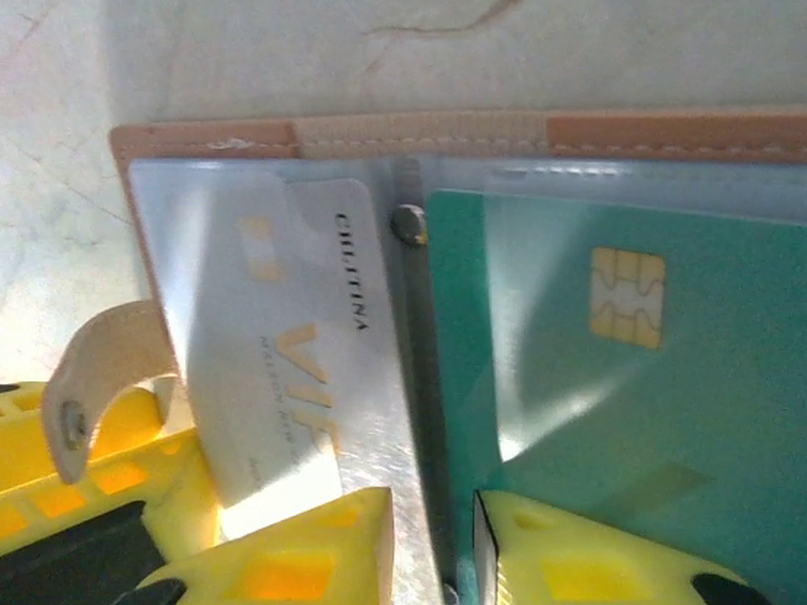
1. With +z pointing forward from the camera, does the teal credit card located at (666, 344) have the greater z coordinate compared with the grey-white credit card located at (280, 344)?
no
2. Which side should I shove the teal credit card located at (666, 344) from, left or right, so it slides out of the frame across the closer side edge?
left
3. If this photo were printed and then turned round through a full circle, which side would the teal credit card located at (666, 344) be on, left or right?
right
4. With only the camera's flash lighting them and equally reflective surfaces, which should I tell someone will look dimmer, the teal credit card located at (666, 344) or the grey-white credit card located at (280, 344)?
the grey-white credit card
